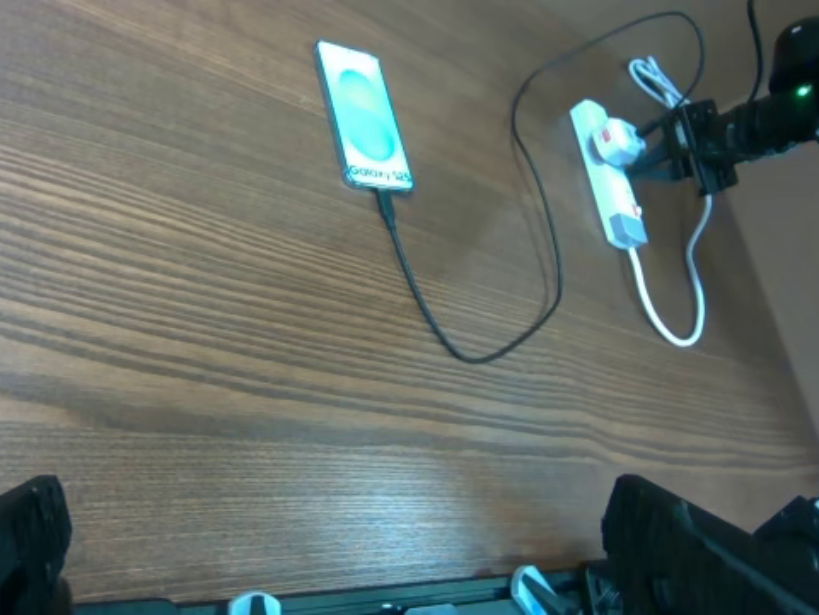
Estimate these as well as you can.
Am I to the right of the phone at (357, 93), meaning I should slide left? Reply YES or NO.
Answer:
NO.
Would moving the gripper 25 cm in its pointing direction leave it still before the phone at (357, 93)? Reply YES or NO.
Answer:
YES.
